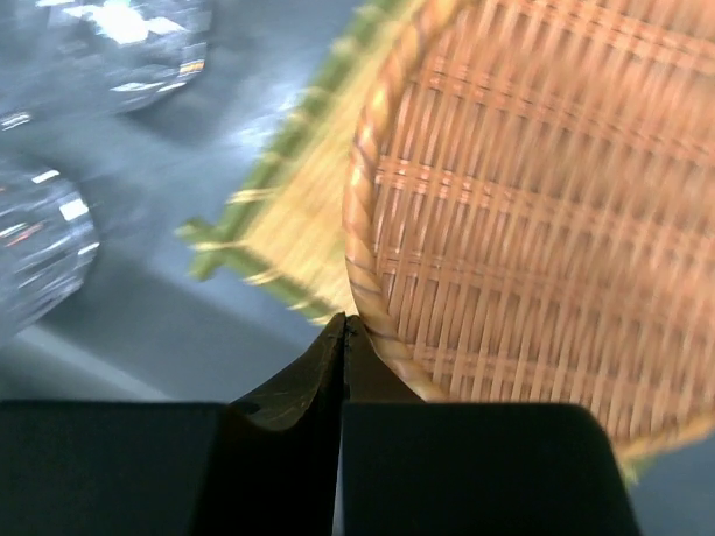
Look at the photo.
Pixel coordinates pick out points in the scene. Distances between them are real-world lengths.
Operator: What is the distance between the spot at 315,294 and the spot at 479,396, measured point to point? Round it.
Robot: Close to 7 cm.
Operator: How far off is the spot at 330,157 from the spot at 467,435? Round it.
Robot: Approximately 15 cm.
Operator: Depth reading at the spot at 406,166? Round it.
Robot: Looks like 16 cm.
Operator: For the log: distance between the spot at 88,241 and the spot at 469,288? Round it.
Robot: Roughly 16 cm in a straight line.
Operator: the depth at the spot at 469,288? Round it.
Robot: It's roughly 16 cm from the lens.
